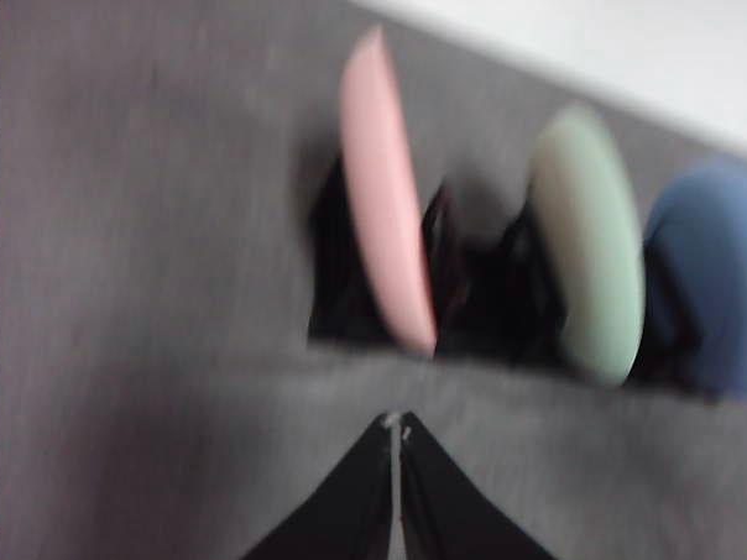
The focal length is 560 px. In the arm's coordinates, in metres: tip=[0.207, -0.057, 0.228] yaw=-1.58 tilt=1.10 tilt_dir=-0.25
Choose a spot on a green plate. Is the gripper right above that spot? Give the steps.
Green plate: at (591, 241)
Going straight down, the gripper lands: below the image
Error right in the image: about 0.151 m
Error up in the image: about 0.175 m
Image right, in the arm's axes = (cos(yaw), sin(yaw)) = (cos(-1.58), sin(-1.58)) = (-0.009, -1.000)
Image up, in the arm's axes = (-sin(yaw), cos(yaw)) = (1.000, -0.009)
Move = error right * image right + error up * image up = 0.151 * (-0.009, -1.000) + 0.175 * (1.000, -0.009) = (0.174, -0.153) m
New position = tip + move = (0.207, -0.057) + (0.174, -0.153) = (0.381, -0.210) m
Distance to move = sqrt(0.174^2 + (-0.153)^2) = 0.232 m
Lined up (within 0.02 m)? 0.232 >= 0.02, so no
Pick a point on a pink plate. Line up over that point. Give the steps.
Pink plate: at (385, 254)
Going straight down, the gripper lands: below the image
Error right in the image: about 0.033 m
Error up in the image: about 0.143 m
Image right, in the arm's axes = (cos(yaw), sin(yaw)) = (cos(-1.58), sin(-1.58)) = (-0.009, -1.000)
Image up, in the arm's axes = (-sin(yaw), cos(yaw)) = (1.000, -0.009)
Move = error right * image right + error up * image up = 0.033 * (-0.009, -1.000) + 0.143 * (1.000, -0.009) = (0.143, -0.034) m
New position = tip + move = (0.207, -0.057) + (0.143, -0.034) = (0.350, -0.091) m
Distance to move = sqrt(0.143^2 + (-0.034)^2) = 0.147 m
Lined up before the move (within 0.02 m)? 0.147 >= 0.02, so no
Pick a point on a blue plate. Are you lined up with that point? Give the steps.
Blue plate: at (721, 291)
Going straight down, the gripper lands: below the image
Error right in the image: about 0.299 m
Error up in the image: about 0.208 m
Image right, in the arm's axes = (cos(yaw), sin(yaw)) = (cos(-1.58), sin(-1.58)) = (-0.009, -1.000)
Image up, in the arm's axes = (-sin(yaw), cos(yaw)) = (1.000, -0.009)
Move = error right * image right + error up * image up = 0.299 * (-0.009, -1.000) + 0.208 * (1.000, -0.009) = (0.205, -0.301) m
New position = tip + move = (0.207, -0.057) + (0.205, -0.301) = (0.412, -0.358) m
Distance to move = sqrt(0.205^2 + (-0.301)^2) = 0.364 m
Lined up (within 0.02 m)? 0.364 >= 0.02, so no
